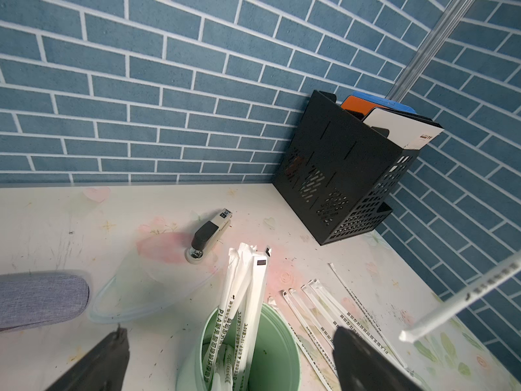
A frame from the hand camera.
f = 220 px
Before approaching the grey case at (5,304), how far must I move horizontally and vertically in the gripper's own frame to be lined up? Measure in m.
0.285 m to the left; 0.137 m down
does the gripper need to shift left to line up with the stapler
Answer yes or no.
yes
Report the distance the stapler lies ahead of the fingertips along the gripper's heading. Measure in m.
0.299 m
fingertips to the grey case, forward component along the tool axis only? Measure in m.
0.135 m
